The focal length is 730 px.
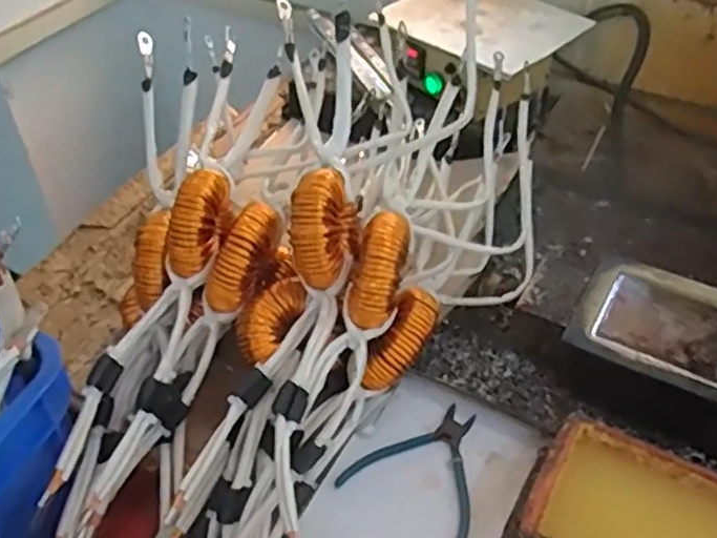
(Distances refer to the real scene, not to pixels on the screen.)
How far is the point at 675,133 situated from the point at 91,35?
1063mm

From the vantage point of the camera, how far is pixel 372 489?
67.0 cm

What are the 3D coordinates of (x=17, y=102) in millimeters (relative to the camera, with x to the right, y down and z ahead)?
(-624, -304, 1337)

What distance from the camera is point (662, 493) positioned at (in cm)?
61.7

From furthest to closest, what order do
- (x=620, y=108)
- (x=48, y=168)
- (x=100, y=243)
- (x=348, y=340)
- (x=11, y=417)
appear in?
(x=48, y=168), (x=620, y=108), (x=100, y=243), (x=348, y=340), (x=11, y=417)

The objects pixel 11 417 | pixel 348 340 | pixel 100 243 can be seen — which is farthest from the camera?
pixel 100 243

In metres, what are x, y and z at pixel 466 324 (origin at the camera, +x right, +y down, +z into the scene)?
(0.120, 0.061, 0.808)

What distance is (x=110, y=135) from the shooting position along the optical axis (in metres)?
1.54

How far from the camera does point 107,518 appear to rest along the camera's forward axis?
0.70m

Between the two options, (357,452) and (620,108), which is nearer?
(357,452)

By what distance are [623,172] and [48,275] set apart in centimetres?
76.8

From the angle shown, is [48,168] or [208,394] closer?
[208,394]

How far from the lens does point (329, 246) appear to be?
659 millimetres

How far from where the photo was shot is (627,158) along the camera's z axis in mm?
1037

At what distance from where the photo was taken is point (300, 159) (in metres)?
0.80

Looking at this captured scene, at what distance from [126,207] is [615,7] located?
74.7 centimetres

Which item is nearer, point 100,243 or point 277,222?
point 277,222

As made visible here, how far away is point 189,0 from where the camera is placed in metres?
1.45

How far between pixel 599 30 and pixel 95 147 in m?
1.02

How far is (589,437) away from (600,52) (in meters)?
0.71

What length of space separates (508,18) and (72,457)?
813 millimetres

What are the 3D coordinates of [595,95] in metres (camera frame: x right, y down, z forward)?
(0.372, -0.272, 1.146)

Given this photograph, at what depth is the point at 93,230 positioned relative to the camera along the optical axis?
0.95m
